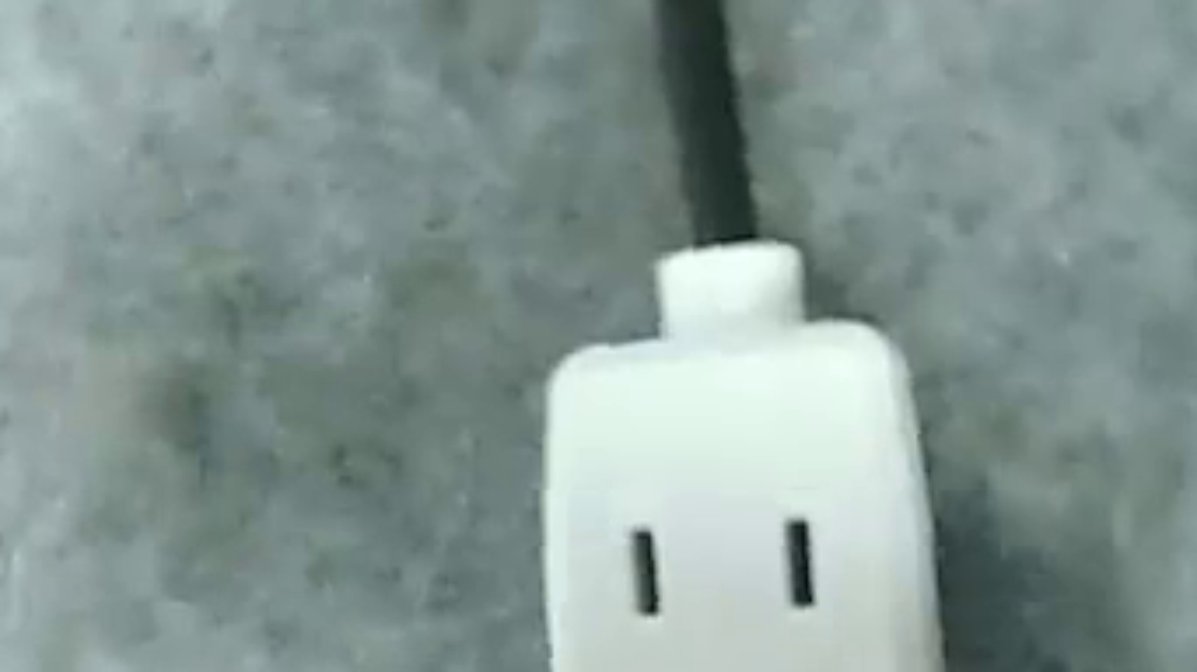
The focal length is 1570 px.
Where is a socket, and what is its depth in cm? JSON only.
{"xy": [743, 649], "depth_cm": 11.4}
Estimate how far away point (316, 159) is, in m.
0.146
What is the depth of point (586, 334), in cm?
14.2
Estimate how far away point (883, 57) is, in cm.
13.2
